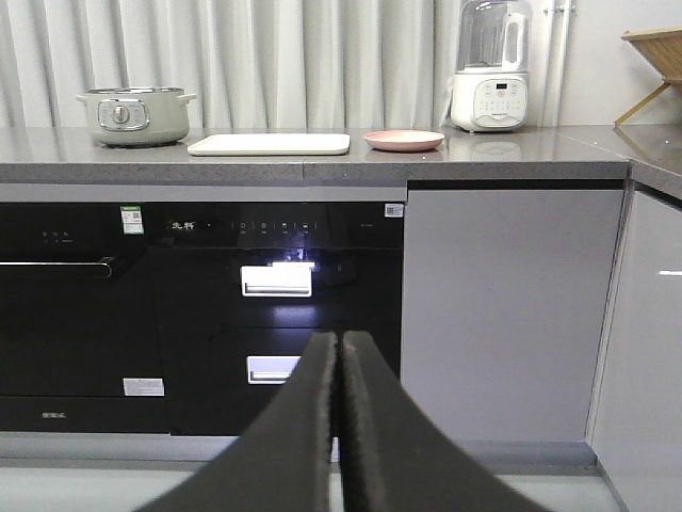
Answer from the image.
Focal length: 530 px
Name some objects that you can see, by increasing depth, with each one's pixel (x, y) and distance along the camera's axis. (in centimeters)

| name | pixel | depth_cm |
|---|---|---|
| pink plate | [405, 141] | 122.0 |
| silver cooking pot | [128, 116] | 127.8 |
| white blender | [489, 93] | 147.5 |

